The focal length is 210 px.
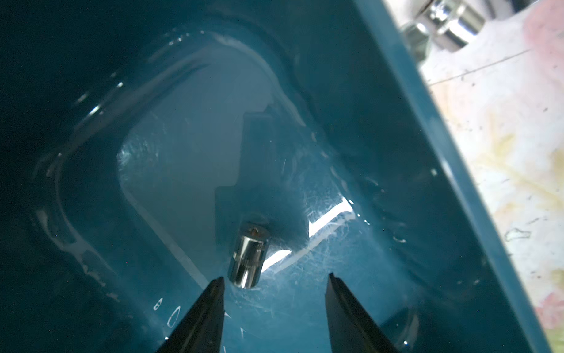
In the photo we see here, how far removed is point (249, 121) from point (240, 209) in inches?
1.79

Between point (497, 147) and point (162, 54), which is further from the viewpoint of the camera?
point (497, 147)

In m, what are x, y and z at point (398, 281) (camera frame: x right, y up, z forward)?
(0.072, -0.061, 0.131)

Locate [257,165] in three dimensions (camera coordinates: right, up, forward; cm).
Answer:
(-1.4, 0.6, 11.2)

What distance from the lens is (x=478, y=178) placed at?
131 mm

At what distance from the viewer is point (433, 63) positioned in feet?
0.375

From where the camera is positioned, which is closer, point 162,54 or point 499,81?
point 162,54

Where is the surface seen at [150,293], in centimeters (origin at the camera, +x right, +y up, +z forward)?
(-7.7, -6.4, 11.9)

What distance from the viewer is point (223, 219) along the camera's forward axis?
116 millimetres

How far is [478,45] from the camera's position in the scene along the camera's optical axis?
115 mm

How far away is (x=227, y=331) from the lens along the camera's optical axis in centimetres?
13.0

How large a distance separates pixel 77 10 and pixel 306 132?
9.4cm

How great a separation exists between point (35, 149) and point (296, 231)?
0.423 ft

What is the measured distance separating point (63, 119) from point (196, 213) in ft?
0.232

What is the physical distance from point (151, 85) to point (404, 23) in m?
0.132

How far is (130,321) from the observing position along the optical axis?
0.115 metres

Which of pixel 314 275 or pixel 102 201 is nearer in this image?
pixel 102 201

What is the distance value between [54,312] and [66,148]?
0.233ft

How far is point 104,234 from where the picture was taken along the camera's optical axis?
4.29 inches

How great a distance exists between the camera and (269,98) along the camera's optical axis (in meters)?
0.105

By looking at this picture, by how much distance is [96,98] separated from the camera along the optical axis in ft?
0.307
